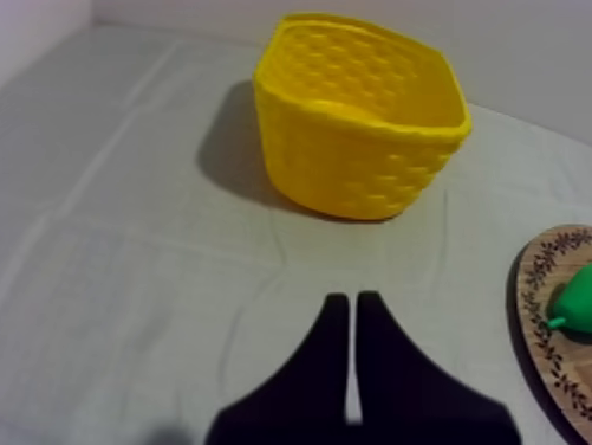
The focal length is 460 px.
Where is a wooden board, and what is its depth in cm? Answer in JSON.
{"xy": [576, 363], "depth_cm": 36.0}
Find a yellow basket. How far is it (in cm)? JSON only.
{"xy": [336, 153], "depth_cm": 36.6}
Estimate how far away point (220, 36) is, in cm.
65.5
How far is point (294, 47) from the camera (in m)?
0.494
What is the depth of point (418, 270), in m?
0.413
